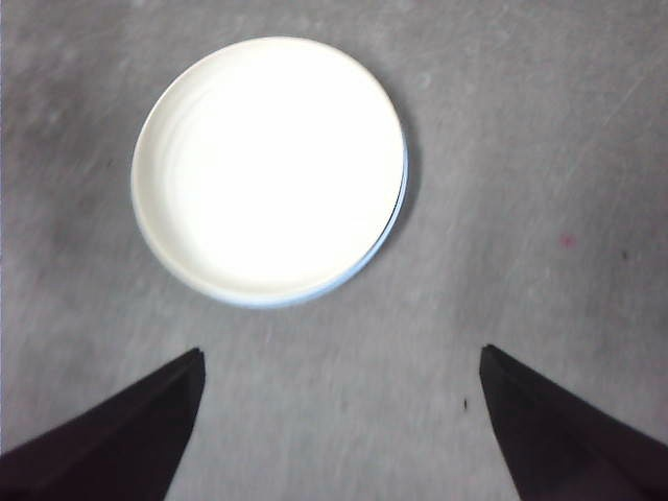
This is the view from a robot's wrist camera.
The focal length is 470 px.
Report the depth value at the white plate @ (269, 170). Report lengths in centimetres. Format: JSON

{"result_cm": 37.9}

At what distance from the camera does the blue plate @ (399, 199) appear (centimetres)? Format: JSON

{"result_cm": 33.5}

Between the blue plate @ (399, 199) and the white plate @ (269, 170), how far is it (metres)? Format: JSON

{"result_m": 0.112}

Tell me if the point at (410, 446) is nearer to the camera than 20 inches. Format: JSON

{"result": true}

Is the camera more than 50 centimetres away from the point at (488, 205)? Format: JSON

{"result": false}

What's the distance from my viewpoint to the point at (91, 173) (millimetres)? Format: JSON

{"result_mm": 403}

